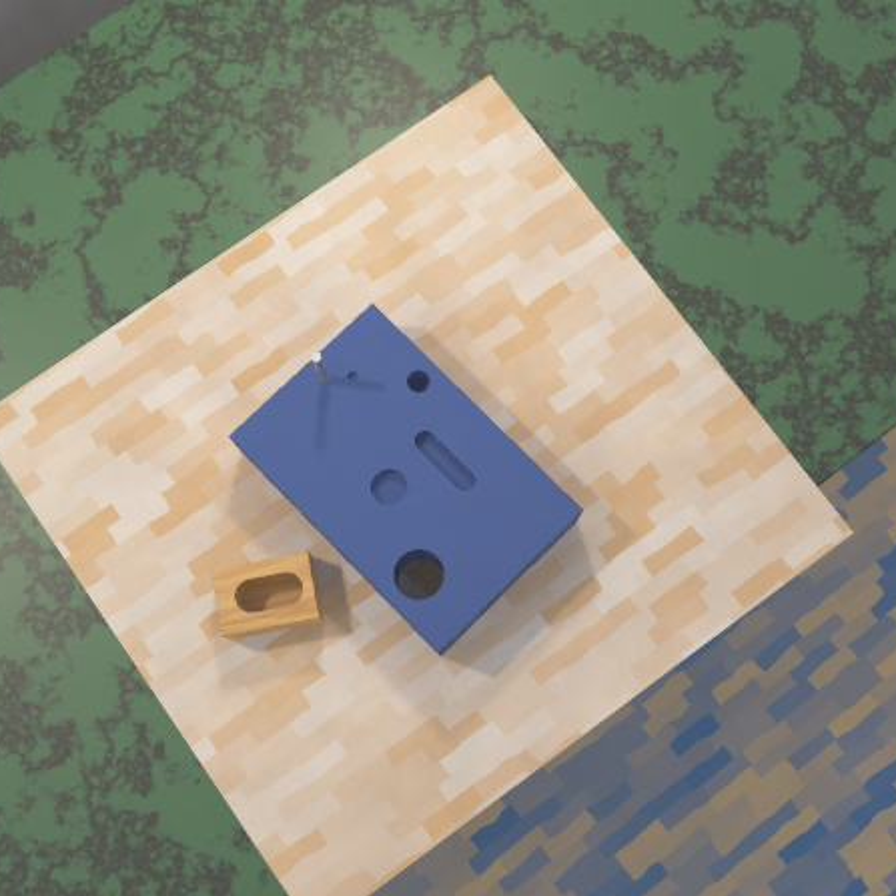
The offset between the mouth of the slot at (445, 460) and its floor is 0.8 cm.
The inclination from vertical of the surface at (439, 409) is 90 degrees.
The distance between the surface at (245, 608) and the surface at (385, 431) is 15.5 cm.
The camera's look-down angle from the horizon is 77 degrees.
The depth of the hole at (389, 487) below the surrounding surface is 0.7 cm.
